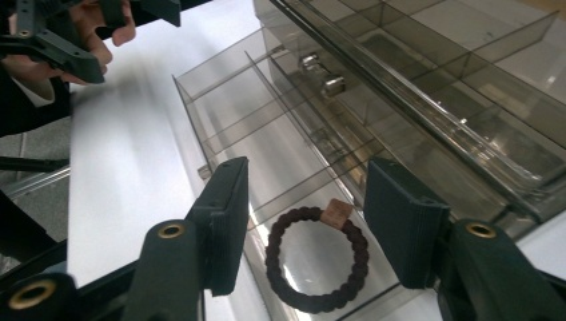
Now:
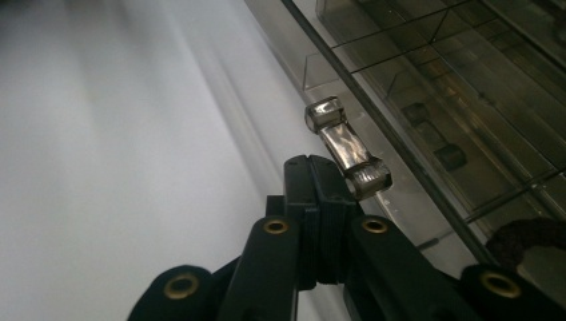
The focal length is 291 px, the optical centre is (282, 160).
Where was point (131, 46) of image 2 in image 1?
[158, 115]
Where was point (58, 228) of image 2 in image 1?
[118, 221]
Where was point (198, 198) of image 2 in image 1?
[195, 199]
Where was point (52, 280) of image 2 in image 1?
[116, 248]
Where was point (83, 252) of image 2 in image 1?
[131, 233]
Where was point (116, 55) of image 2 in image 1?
[149, 122]
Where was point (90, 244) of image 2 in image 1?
[135, 228]
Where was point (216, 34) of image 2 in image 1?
[210, 101]
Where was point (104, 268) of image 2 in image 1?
[143, 240]
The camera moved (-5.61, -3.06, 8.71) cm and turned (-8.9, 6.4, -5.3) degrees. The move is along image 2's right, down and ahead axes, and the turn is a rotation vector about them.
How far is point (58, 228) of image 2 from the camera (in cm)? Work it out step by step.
In image 1: (118, 221)
Lens distortion: small
Corrected for the turn = (118, 221) rotated by (8.9, -6.4, 5.3) degrees = (72, 160)
Parallax in y = 160 - 228 = -68 px
Pixels from centre = 160 - 160 = 0 px
Depth = (focal length * move down - pixels from centre * move ahead) / parallax = (291 * (-3.06) - 0 * 8.71) / (-68) = (-890.46 - 0) / (-68) = -890.46 / (-68) = 13.1 cm
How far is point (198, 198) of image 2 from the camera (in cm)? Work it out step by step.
In image 1: (195, 199)
Lens distortion: small
Corrected for the turn = (195, 199) rotated by (8.9, -6.4, 5.3) degrees = (158, 144)
Parallax in y = 144 - 198 = -54 px
Pixels from centre = 144 - 160 = -16 px
Depth = (focal length * move down - pixels from centre * move ahead) / parallax = (291 * (-3.06) - (-16) * 8.71) / (-54) = (-890.46 - (-139.36)) / (-54) = -751.1 / (-54) = 13.9 cm
